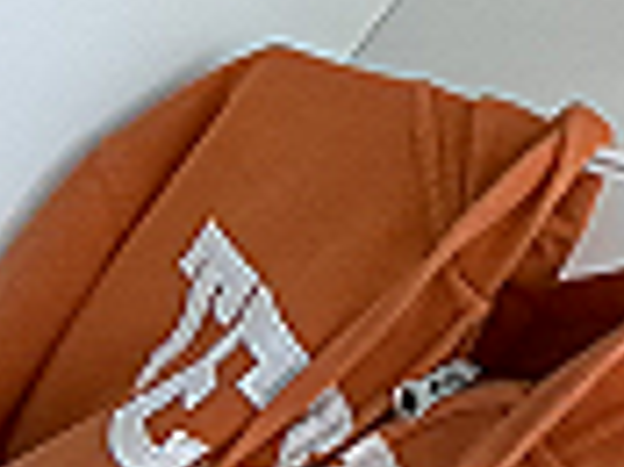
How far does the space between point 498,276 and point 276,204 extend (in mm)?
118

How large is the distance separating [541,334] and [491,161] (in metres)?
0.074

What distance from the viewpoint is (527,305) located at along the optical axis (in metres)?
0.252

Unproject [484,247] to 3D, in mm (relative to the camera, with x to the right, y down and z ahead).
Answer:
(62, 5, 225)

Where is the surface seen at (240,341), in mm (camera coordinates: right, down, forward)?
(-29, 45, 277)

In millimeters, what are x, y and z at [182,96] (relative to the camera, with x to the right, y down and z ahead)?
(-67, -72, 352)

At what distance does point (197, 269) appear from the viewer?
0.328m

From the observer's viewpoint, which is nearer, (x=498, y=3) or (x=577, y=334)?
(x=577, y=334)

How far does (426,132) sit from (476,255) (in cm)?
5.7

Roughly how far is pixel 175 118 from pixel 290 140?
81 millimetres

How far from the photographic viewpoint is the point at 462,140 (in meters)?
0.243

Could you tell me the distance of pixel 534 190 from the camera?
0.217 m

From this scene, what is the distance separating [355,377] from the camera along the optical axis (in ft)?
0.808

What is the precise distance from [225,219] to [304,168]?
2.00 inches

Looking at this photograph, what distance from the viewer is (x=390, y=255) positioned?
0.818ft

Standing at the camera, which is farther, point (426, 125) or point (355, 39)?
point (355, 39)

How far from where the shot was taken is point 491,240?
0.734 ft

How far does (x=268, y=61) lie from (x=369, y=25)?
116mm

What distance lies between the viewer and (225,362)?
27.4 cm

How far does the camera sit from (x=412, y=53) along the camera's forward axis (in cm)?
38.3

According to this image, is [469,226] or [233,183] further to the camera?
[233,183]
